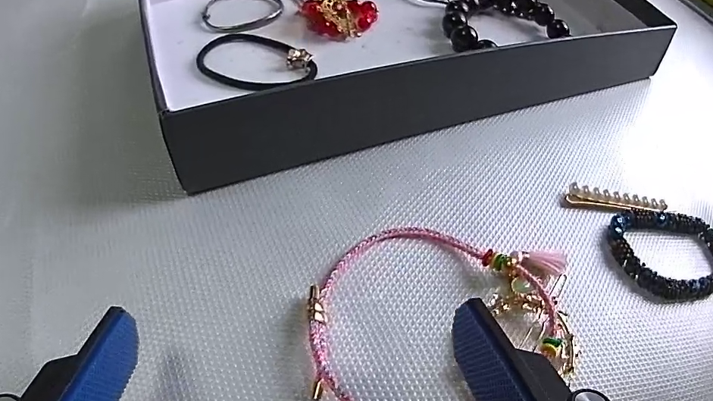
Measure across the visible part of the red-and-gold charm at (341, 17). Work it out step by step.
Physical size ~ 4.1 cm
Edges: (299, 6), (372, 25)
Size in pixels = sqrt((372 - 299)**2 + (25 - 6)**2) = 75 px
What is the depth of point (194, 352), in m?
0.13
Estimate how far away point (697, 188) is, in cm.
17.3
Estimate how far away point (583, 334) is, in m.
0.13
